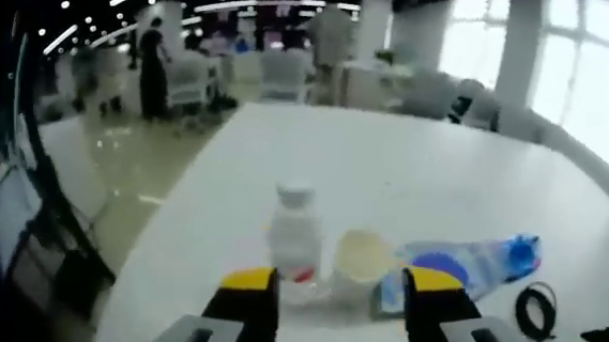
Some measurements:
Can I get the width of the bottle?
About 1.7 inches
